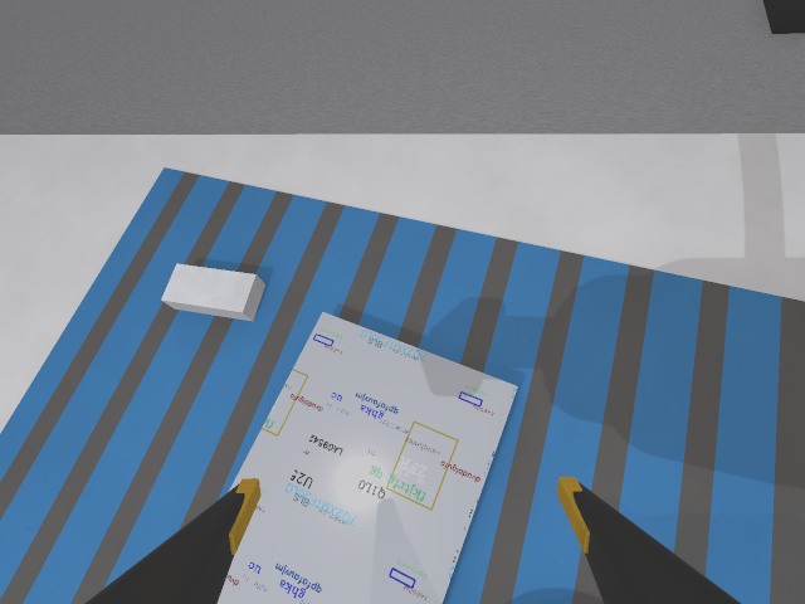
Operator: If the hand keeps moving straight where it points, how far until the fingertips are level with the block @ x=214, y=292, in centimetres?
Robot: Looks like 17.0 cm.
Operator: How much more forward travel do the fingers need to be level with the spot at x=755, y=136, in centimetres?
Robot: Estimated 21.6 cm.
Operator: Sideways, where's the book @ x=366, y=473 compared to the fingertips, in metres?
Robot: Maybe 0.022 m left.
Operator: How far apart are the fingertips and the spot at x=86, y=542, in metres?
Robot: Around 0.237 m to the spot at x=86, y=542.
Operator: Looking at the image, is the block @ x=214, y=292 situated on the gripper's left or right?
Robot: I'd say left.
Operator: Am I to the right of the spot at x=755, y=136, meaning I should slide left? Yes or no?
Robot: No
